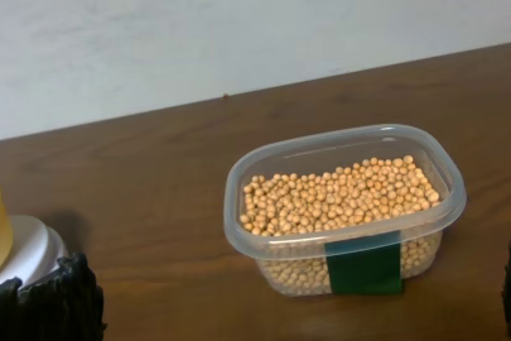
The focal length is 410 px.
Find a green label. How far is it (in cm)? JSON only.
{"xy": [364, 270], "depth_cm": 26.6}
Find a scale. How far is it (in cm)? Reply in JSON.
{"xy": [38, 246], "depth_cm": 33.0}
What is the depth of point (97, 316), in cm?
9.4
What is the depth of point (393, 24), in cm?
58.3
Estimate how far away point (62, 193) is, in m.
0.466
